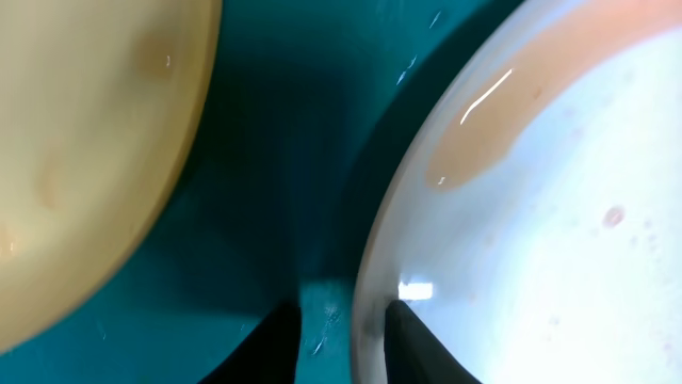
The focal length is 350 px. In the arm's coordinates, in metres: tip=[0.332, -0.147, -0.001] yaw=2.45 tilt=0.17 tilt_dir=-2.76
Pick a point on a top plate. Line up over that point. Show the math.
Top plate: at (108, 62)
Going straight down, the gripper lands at: (338, 308)
Offset right in the image ≈ -0.048 m
Offset up in the image ≈ 0.064 m
Image right, in the arm's axes = (cos(yaw), sin(yaw)) = (cos(2.45), sin(2.45)) = (-0.770, 0.638)
Image up, in the arm's axes = (-sin(yaw), cos(yaw)) = (-0.638, -0.770)
Move = offset right × image right + offset up × image up = -0.048 × (-0.770, 0.638) + 0.064 × (-0.638, -0.770) = (-0.004, -0.080) m
Target = tip + move = (0.332, -0.147) + (-0.004, -0.080) = (0.328, -0.227) m
Length of the move = √((-0.004)² + (-0.080)²) = 0.080 m
Lined up before moving (within 0.02 m)? 0.080 ≥ 0.02, so no
